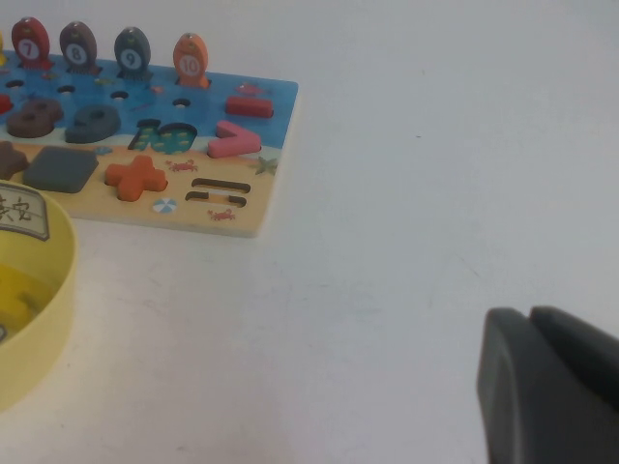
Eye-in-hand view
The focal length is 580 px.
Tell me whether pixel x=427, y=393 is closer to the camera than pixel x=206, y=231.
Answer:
Yep
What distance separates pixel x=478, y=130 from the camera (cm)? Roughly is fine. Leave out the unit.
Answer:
43
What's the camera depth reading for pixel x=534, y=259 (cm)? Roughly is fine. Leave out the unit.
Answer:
32
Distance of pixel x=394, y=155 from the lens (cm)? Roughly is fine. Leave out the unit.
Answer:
40
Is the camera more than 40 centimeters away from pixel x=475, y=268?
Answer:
Nope
